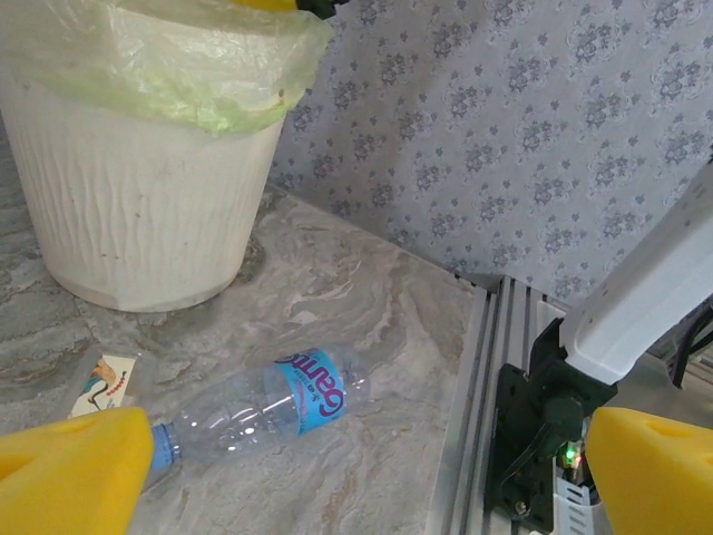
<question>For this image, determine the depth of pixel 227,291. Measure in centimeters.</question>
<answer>52.3 centimeters.</answer>
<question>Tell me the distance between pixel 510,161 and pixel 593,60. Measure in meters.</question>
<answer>0.163 meters.</answer>
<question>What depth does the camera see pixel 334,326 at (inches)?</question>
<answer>21.2 inches.</answer>
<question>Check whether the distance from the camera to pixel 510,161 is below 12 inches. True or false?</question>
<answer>False.</answer>
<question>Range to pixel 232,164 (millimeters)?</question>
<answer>376 millimeters.</answer>
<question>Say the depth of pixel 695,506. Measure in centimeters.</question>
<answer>6.5 centimeters.</answer>
